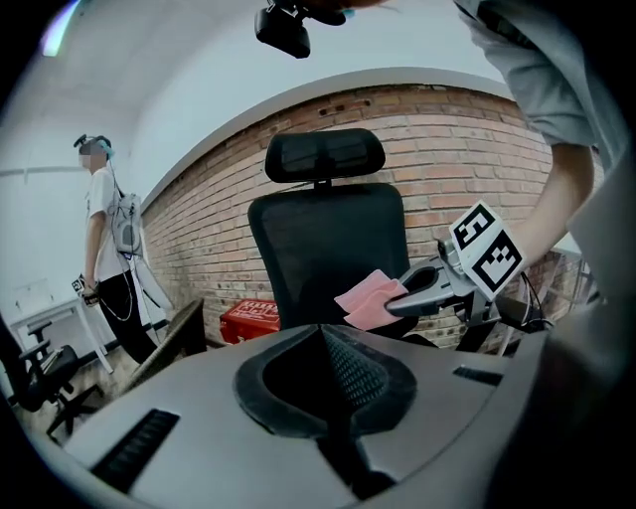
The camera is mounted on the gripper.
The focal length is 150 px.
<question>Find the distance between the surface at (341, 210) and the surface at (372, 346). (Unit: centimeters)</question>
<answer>46 centimetres</answer>
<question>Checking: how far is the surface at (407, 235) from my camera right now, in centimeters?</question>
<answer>55 centimetres</answer>
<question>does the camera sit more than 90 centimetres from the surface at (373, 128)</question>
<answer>no</answer>
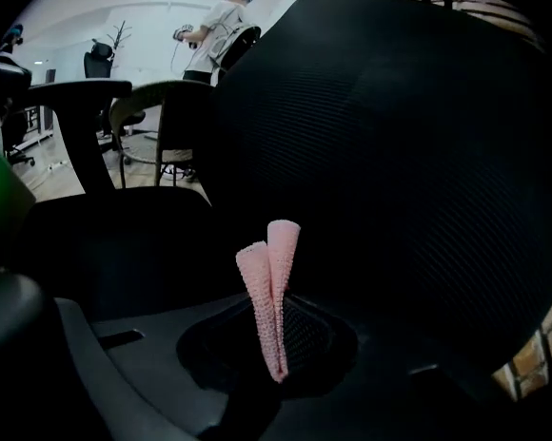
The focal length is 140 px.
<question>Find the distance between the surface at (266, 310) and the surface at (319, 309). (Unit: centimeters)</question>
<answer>4 centimetres</answer>
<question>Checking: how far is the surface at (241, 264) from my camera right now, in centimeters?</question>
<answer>9 centimetres</answer>
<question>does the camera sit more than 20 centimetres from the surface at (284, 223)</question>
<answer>no</answer>
